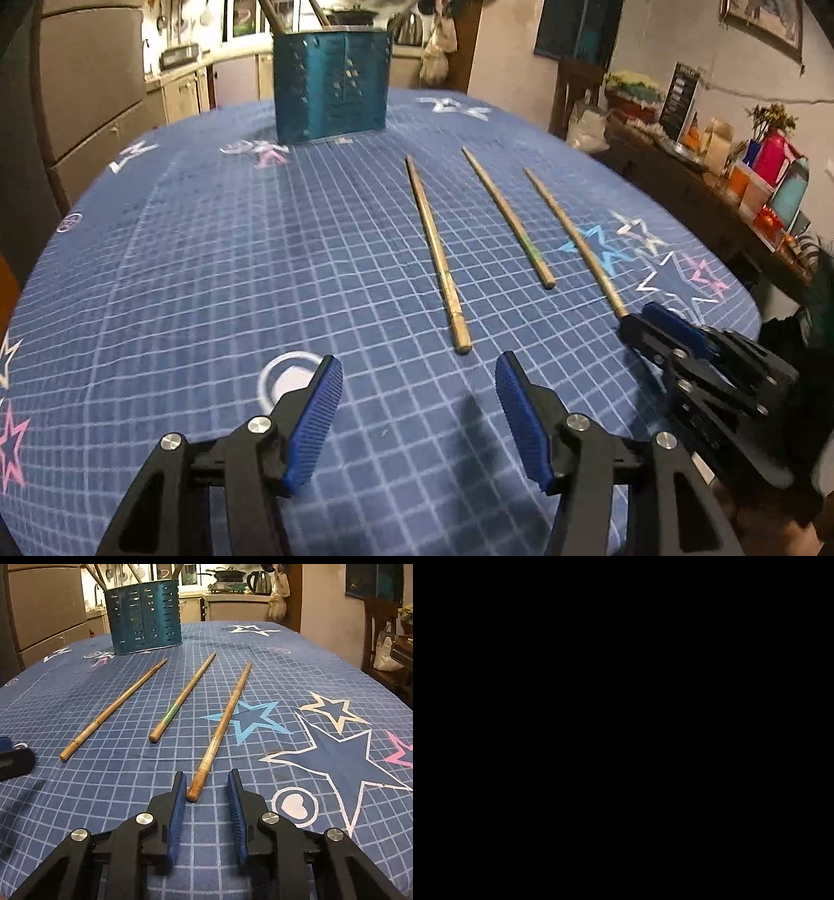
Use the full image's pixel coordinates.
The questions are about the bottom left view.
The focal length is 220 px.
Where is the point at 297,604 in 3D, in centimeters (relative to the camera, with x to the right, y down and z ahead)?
(57.0, -79.3, 111.2)

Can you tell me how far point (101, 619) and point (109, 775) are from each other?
1.655 meters

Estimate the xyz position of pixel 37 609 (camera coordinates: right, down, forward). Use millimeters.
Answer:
(-716, -500, 598)

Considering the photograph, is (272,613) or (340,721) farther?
(272,613)

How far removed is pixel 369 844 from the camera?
0.084m

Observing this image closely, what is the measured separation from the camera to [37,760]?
15.3 centimetres

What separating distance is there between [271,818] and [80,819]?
4.30 inches

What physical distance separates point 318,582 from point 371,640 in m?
0.604

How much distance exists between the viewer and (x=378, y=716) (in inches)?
7.06

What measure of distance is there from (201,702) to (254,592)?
1.622 m

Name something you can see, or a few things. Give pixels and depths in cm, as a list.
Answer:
- teal holder (145, 617): 36.5 cm
- blue checked tablecloth (107, 787): 13.3 cm

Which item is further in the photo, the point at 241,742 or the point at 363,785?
the point at 241,742

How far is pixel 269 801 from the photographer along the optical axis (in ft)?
0.392

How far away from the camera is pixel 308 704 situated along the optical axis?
0.666ft

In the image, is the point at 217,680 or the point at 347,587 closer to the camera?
the point at 217,680

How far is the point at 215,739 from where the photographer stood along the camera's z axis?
16.2cm

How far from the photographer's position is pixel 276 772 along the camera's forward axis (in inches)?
5.39

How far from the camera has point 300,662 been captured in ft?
0.993
